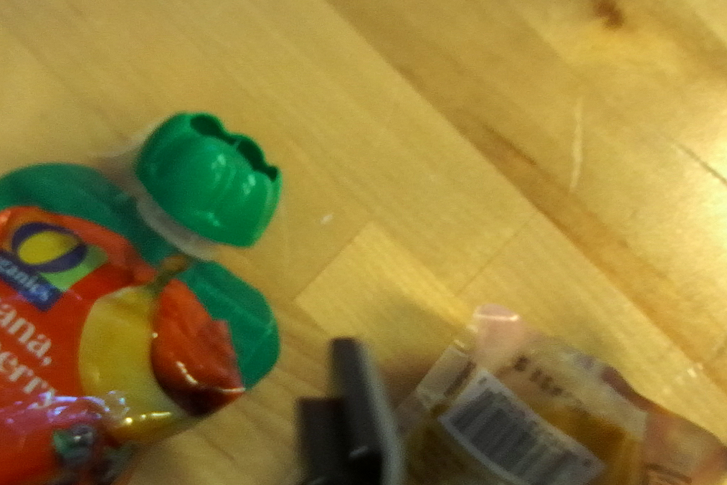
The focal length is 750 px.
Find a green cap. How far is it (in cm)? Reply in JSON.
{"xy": [209, 180], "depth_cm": 14.9}
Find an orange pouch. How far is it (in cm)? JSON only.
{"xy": [109, 336], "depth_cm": 16.0}
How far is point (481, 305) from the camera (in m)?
0.181
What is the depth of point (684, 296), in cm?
18.0
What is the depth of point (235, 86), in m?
0.178
